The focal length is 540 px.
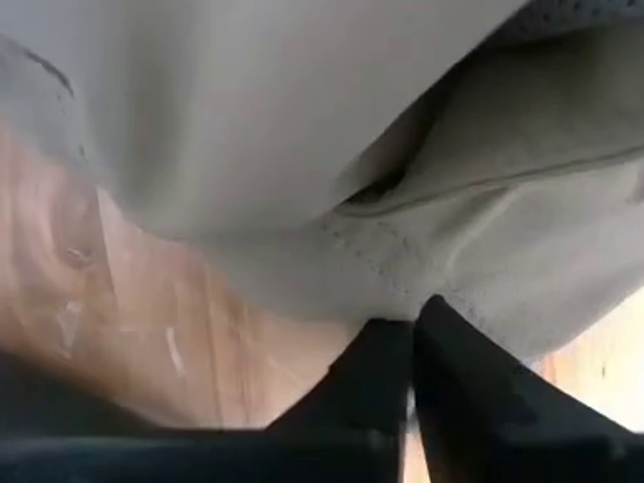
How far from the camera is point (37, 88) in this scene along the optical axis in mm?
99

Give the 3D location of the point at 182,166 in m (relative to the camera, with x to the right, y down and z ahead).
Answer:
(-0.025, -0.014, 0.100)

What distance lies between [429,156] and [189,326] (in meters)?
0.056

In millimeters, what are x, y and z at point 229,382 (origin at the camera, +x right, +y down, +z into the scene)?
(-18, 27, 106)

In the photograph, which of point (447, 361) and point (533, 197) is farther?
point (533, 197)

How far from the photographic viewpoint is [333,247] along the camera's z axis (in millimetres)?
106

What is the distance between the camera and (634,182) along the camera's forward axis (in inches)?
4.08

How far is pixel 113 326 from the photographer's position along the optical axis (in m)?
0.103

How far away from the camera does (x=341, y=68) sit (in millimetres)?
93

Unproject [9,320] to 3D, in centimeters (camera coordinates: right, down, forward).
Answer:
(-5.7, 1.4, 10.2)

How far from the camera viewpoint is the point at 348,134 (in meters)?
0.098

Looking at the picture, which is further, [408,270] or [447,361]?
[408,270]

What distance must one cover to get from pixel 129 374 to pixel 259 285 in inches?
1.16

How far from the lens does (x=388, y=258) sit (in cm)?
10.5

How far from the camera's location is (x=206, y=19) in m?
0.092

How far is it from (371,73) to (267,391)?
2.49 inches

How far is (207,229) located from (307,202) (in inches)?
0.76

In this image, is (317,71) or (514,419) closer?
(514,419)

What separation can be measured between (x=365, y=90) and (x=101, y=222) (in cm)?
5.4

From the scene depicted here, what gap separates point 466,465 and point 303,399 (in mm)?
23

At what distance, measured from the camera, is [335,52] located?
92 millimetres
